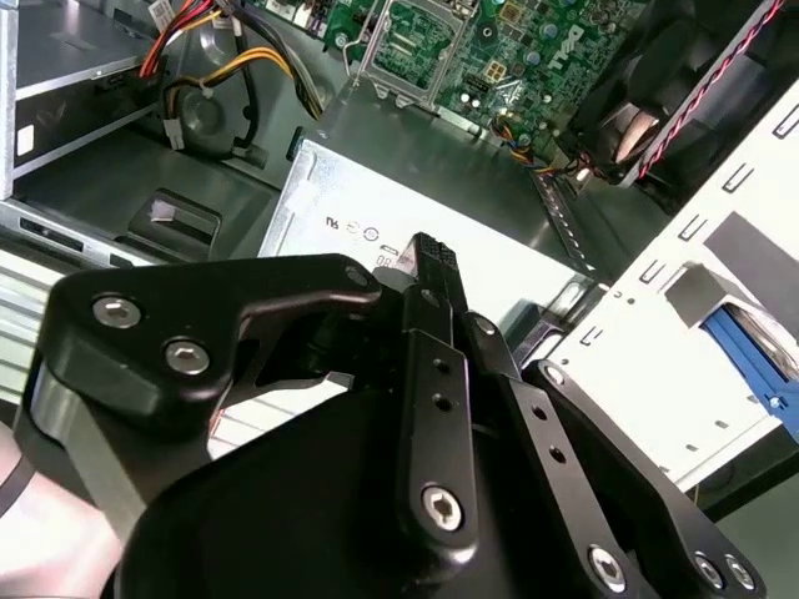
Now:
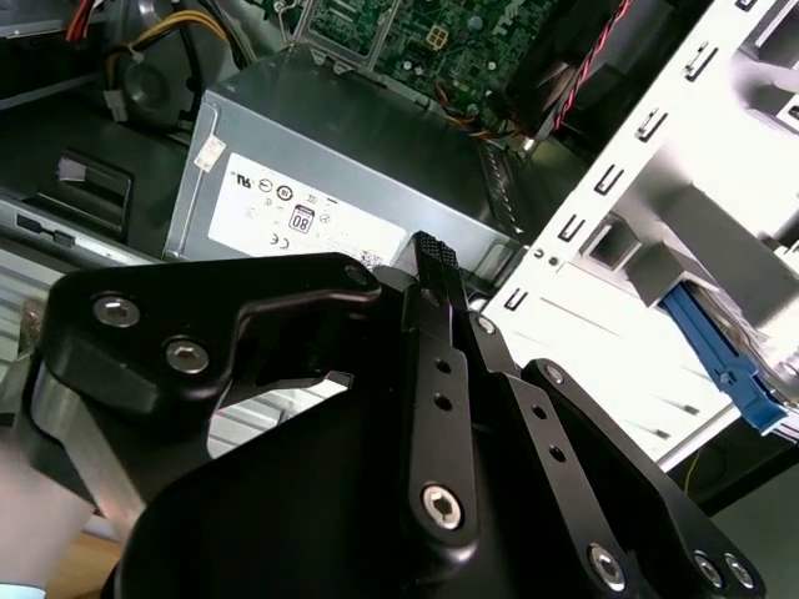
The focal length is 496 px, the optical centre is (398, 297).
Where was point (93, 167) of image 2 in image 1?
[182, 208]
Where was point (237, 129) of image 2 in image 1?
[331, 175]
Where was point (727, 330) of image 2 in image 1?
[773, 353]
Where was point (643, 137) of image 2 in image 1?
[729, 190]
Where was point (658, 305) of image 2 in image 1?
[700, 326]
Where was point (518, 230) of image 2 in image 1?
[590, 267]
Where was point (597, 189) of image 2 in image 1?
[680, 236]
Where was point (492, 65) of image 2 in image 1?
[548, 98]
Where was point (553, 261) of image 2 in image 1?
[631, 301]
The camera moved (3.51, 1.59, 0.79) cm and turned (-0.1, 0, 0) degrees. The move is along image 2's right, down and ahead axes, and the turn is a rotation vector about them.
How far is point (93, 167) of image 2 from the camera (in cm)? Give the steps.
Match in image 1: (182, 208)
Lens distortion: small
Without the rotation = (182, 208) rotated by (0.1, 0, 0) degrees = (182, 207)
Parallax in x = 182 − 93 = 89 px
Pixels from centre = 182 − 398 = -216 px
Depth = (focal length × move right − pixels from centre × move ahead) / parallax = (496 × 3.51 − (-216) × 0.79) / 89 = (1740.96 − (-170.64)) / 89 = 1911.6 / 89 = 21.5 cm
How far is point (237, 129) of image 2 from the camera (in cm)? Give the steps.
Match in image 1: (331, 175)
Lens distortion: small
Without the rotation = (331, 175) rotated by (0.1, 0, 0) degrees = (331, 174)
Parallax in x = 331 − 237 = 94 px
Pixels from centre = 331 − 398 = -67 px
Depth = (focal length × move right − pixels from centre × move ahead) / parallax = (496 × 3.51 − (-67) × 0.79) / 94 = (1740.96 − (-52.93)) / 94 = 1793.89 / 94 = 19.1 cm
